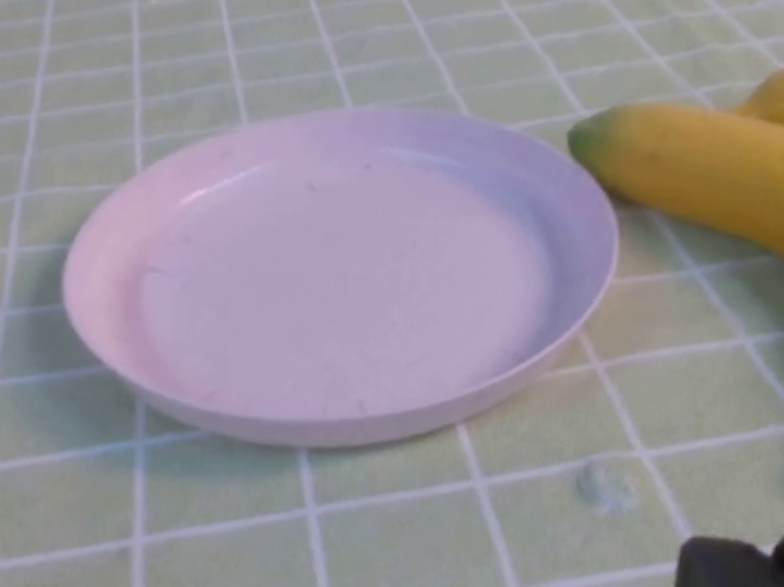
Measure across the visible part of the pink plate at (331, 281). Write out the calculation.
Real size ~ 18.4 cm
Edge pixels: (63, 298), (614, 258)
Size in the image = sqrt((614 - 63)**2 + (298 - 258)**2) = 552 px
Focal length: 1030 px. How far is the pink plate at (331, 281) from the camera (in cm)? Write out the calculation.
Distance = focal length * real size / size in the image = 1030 * 18.4 / 552 = 34.3 cm
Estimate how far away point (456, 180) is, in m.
0.413
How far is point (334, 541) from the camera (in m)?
0.283
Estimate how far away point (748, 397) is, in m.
0.312
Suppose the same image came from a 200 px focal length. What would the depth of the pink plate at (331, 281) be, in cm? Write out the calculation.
Distance = focal length * real size / size in the image = 200 * 18.4 / 552 = 6.7 cm
